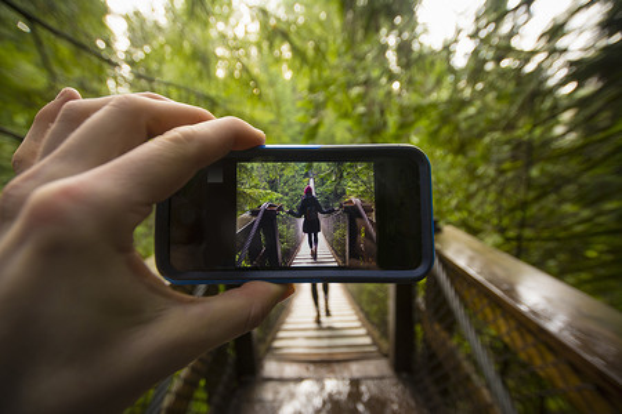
Prompt: Give me the range from the camera to the smartphone seen at (302, 217). Tell me briefly.
Response: The smartphone seen at (302, 217) is at a depth of 5.4 in.

Prompt: I'm about to grab the smartphone seen at (302, 217). How wide is it? Tell me briefly.
Response: For the smartphone seen at (302, 217), the width is 2.5 in.

Prompt: Estimate the physical length of the smartphone seen at (302, 217) from the picture. Tell me briefly.
Response: From one end to the other, the smartphone seen at (302, 217) is roughly 5.1 in.

